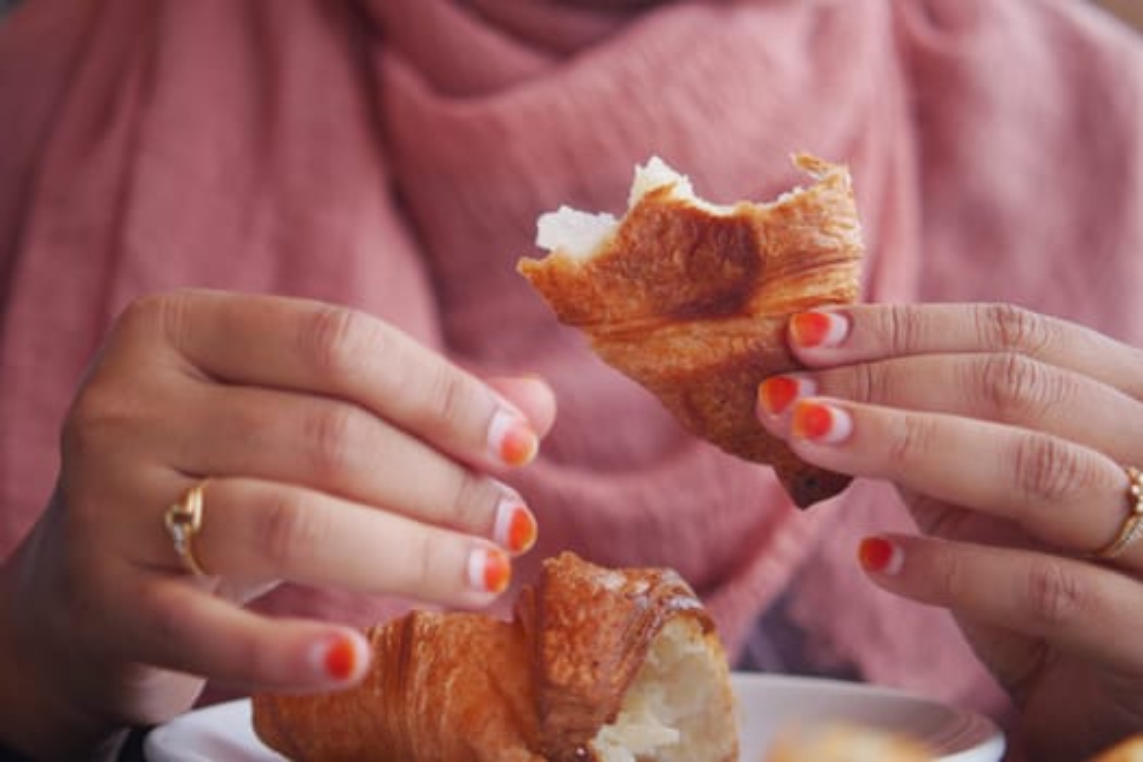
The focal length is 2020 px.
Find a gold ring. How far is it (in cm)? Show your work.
Position in the image: (188, 527)
Edges: (188, 569), (190, 488)
Span in pixels = sqrt((190 - 188)^2 + (569 - 488)^2) = 81 px
True span: about 1.9 cm
Depth = focal length * true span / span in pixels = 2020 * 1.9 / 81 = 47.4 cm
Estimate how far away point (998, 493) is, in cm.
50.6
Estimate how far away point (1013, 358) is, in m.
0.52
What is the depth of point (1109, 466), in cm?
50.9
